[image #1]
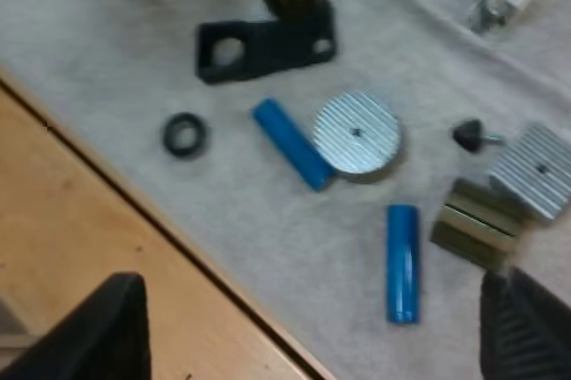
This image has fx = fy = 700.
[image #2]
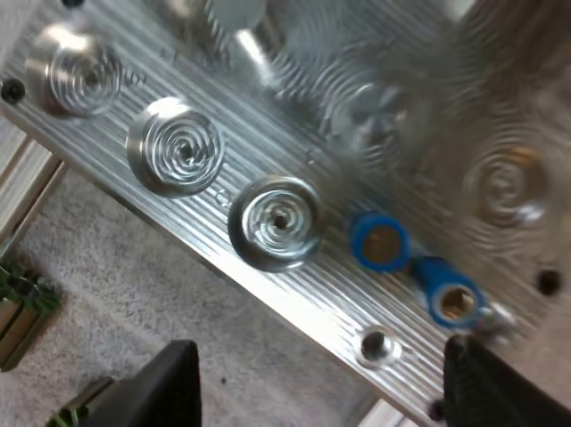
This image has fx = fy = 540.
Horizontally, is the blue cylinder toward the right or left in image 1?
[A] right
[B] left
A
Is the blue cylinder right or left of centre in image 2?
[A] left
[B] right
B
